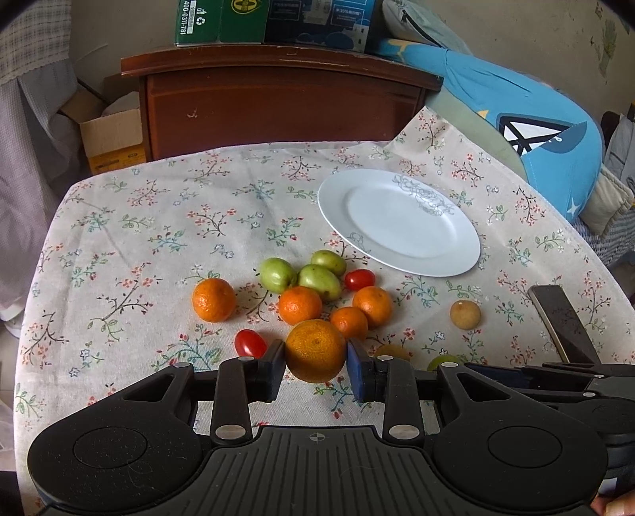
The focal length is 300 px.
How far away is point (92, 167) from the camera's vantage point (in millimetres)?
416

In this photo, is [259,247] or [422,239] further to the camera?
[422,239]

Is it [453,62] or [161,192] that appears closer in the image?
[161,192]

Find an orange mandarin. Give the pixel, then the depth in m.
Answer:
[314, 344], 0.139 m

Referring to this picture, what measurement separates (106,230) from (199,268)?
13.1cm

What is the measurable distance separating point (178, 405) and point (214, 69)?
38.9 cm

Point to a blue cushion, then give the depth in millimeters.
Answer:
[535,131], 281 millimeters

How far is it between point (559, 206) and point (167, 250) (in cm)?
46.0

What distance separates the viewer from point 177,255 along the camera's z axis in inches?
10.06

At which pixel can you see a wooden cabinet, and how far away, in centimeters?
(278, 107), 37.7 centimeters

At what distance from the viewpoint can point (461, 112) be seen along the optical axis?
38.9 centimetres

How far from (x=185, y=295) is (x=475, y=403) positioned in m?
0.22

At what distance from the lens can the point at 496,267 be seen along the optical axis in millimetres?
317

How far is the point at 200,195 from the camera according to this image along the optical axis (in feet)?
1.06

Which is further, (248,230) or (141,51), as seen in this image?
(141,51)

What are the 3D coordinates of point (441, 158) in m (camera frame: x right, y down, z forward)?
(0.205, -0.194, 0.437)

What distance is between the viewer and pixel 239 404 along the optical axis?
73 mm

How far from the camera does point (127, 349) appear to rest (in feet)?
0.60

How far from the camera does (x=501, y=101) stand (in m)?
0.31

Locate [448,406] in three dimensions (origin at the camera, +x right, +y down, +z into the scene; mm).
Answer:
(38, 39, 76)
